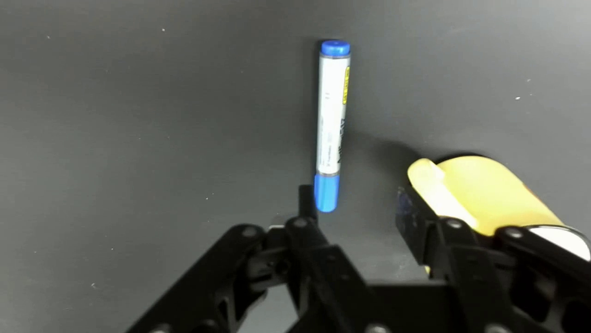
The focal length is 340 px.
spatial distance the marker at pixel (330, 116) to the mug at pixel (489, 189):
4.5 in
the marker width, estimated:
0.8 in
